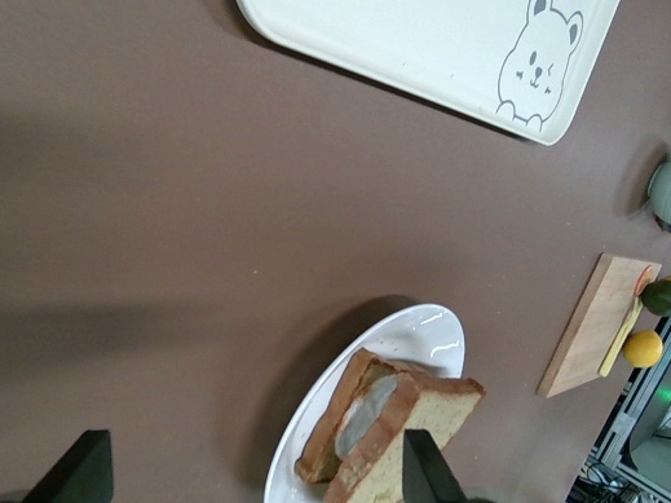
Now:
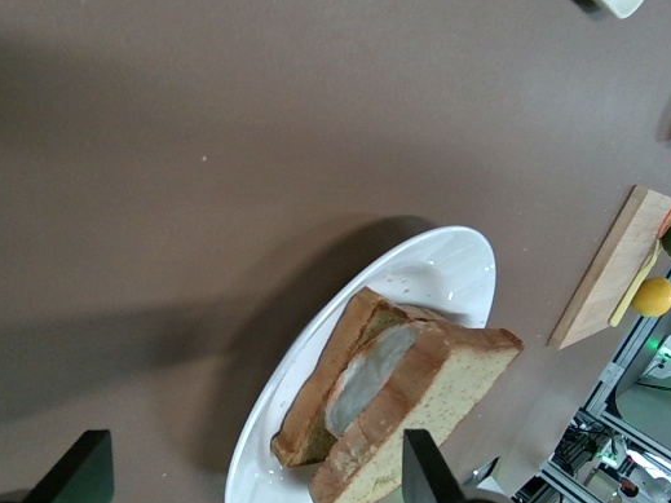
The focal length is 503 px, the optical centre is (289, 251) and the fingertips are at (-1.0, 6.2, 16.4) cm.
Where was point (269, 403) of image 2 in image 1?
[294, 433]
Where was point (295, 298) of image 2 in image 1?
[312, 356]
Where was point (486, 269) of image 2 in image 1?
[456, 332]
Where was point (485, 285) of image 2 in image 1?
[457, 344]
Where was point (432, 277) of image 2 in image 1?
[414, 339]
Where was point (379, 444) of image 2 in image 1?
[373, 462]
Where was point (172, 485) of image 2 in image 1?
[227, 496]
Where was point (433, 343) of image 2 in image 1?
[408, 388]
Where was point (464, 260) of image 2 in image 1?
[438, 326]
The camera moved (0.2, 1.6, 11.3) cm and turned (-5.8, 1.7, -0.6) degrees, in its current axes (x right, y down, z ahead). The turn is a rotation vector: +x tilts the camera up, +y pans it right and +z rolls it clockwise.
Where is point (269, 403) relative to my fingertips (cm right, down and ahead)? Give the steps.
Match in image 1: (294, 433)
Lens distortion: small, but the point shifts too little to triangulate reliably
Estimated depth ≈ 26.2 cm
Right of the camera = (x - centre x) · depth / focal length = (269 - 289) · 26.2 / 503 = -1.0 cm
Down from the camera = (y - centre y) · depth / focal length = (403 - 251) · 26.2 / 503 = 7.9 cm
Offset = (right, down, depth) - fingertips = (-1.0, 7.9, 26.2) - (-1.0, 6.2, 16.4) = (0.0, 1.7, 9.8) cm
Between the fingers? no
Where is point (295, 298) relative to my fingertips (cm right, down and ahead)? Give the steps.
Match in image 1: (312, 356)
Lens distortion: small
Without the rotation = (312, 356) rotated by (5.8, -1.7, 0.6) degrees = (296, 304)
Shift in y = 304 - 298 = 6 px, too small to triangulate
Estimated depth ≈ 25.4 cm
Right of the camera = (x - centre x) · depth / focal length = (295 - 289) · 25.4 / 503 = 0.3 cm
Down from the camera = (y - centre y) · depth / focal length = (298 - 251) · 25.4 / 503 = 2.4 cm
Offset = (right, down, depth) - fingertips = (0.3, 2.4, 25.4) - (-1.0, 6.2, 16.4) = (1.3, -3.8, 9.0) cm
Between the fingers? no
